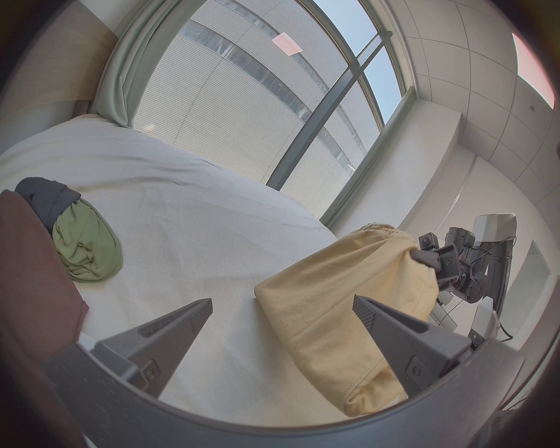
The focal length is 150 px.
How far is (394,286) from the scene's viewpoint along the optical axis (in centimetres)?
13.5

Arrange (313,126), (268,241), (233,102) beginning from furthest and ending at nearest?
(313,126), (233,102), (268,241)

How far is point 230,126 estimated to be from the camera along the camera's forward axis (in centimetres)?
102.4

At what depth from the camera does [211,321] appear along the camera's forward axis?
0.190m

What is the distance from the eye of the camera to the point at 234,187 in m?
0.765

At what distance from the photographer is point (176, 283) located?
0.202m

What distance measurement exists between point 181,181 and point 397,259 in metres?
0.619

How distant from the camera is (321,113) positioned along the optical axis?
120.6 cm

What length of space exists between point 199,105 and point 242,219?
96.7 cm

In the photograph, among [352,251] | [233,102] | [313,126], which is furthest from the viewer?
[313,126]

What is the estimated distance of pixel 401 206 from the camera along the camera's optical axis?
1566 mm

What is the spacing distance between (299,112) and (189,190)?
1309 millimetres

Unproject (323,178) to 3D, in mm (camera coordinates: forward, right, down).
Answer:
(1811, 538, -572)

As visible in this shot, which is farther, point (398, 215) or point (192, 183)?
point (398, 215)

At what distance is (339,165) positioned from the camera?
1.815m

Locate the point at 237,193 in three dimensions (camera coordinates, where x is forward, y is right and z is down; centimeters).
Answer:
(71.7, -20.9, -15.2)

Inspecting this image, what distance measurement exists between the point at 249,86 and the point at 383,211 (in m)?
1.959

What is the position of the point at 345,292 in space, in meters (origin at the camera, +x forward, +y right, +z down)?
(0.154, 0.073, 0.076)

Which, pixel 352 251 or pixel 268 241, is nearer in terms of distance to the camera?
pixel 352 251

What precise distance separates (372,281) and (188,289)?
0.850 feet

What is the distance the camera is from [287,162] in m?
1.403

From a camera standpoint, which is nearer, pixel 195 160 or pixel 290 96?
pixel 195 160

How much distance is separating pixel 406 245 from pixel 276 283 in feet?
0.644
